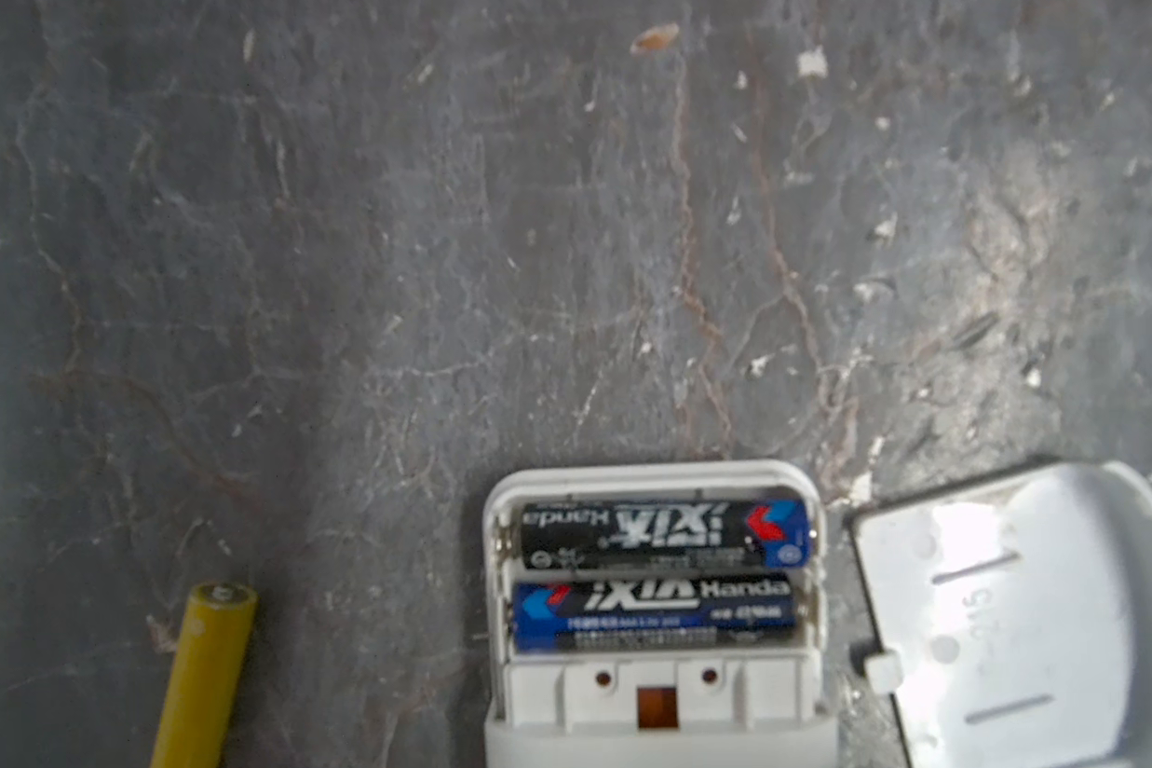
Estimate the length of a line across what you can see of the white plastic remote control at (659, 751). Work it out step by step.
True size ≈ 5.3 cm
Opposite edges: (486, 757), (838, 745)
Apparent size = √((838 − 486)² + (757 − 745)²) = 352 px
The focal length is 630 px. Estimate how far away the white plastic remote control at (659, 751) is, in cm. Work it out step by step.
Distance from the camera = focal length × true size ÷ apparent size = 630 × 5.3 ÷ 352 = 9.5 cm
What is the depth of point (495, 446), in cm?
10.7
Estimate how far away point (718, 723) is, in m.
0.093
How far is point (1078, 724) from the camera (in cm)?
10.3
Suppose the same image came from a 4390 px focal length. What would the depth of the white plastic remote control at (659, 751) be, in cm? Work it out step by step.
Distance from the camera = focal length × true size ÷ apparent size = 4390 × 5.3 ÷ 352 = 66.1 cm
